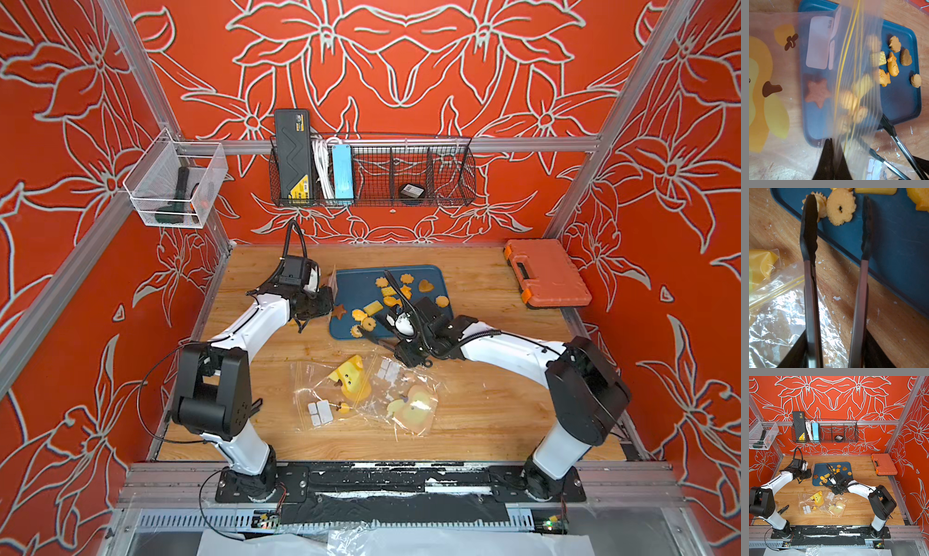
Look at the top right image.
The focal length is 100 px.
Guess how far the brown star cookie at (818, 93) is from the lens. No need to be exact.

19cm

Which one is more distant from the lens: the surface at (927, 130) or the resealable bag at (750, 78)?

the surface at (927, 130)

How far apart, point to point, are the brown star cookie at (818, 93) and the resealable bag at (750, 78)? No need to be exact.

11cm

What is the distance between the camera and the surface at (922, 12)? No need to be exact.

43cm

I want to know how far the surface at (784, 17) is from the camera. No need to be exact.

17cm

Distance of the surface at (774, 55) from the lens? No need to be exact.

16cm

